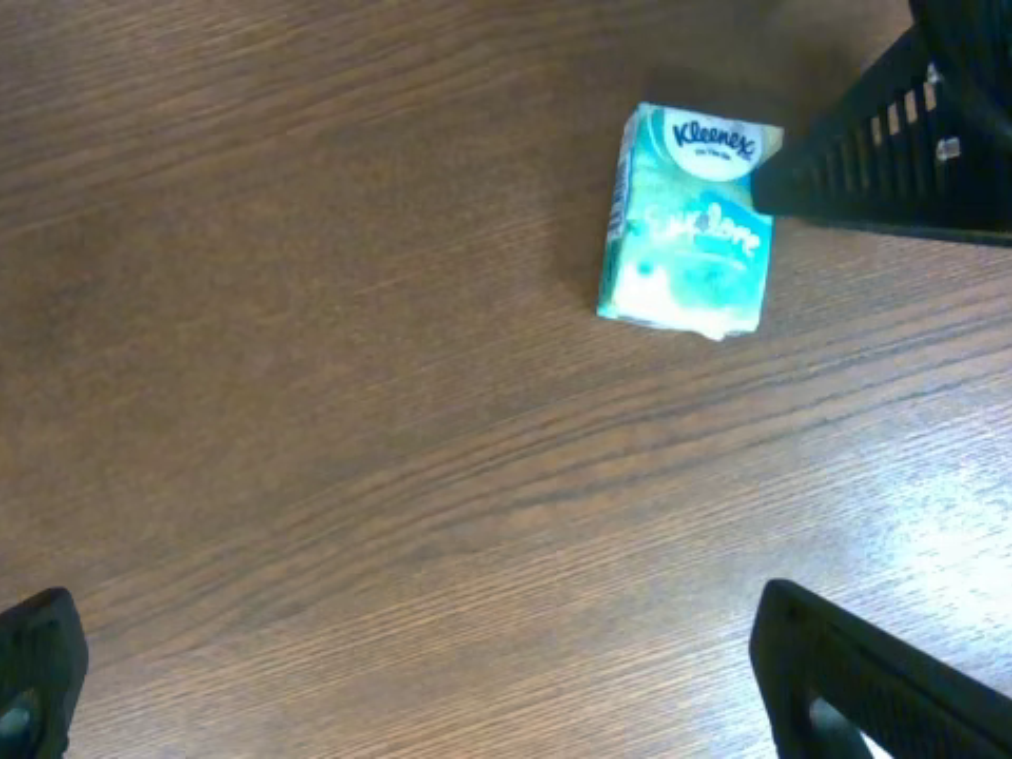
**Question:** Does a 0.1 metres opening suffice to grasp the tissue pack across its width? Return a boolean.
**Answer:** true

